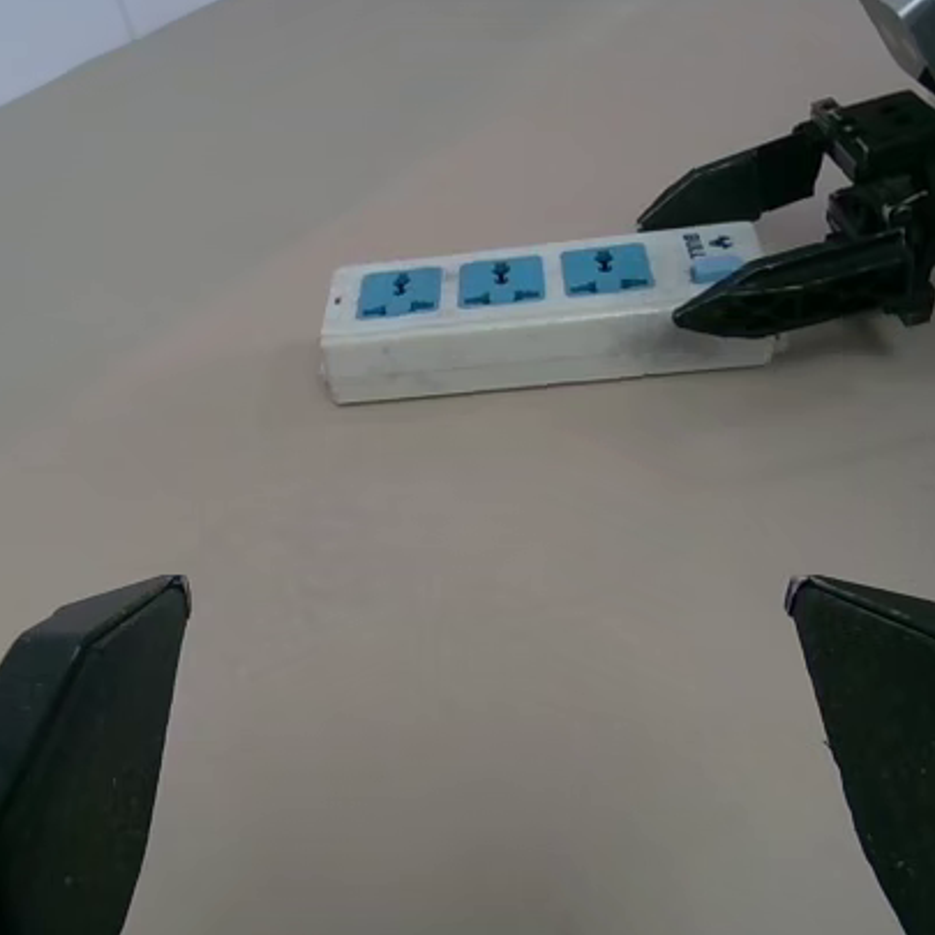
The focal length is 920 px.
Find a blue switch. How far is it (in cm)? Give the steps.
Location: (601, 271)
Edges: (563, 274), (651, 265)
Span in pixels = √((651 − 563)² + (274 − 265)²) = 88 px
Real span ≈ 3.3 cm
Depth = focal length × real span / span in pixels = 920 × 3.3 / 88 = 34.5 cm
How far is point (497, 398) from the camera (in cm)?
36.5
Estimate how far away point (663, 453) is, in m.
0.328
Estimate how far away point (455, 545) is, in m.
0.317
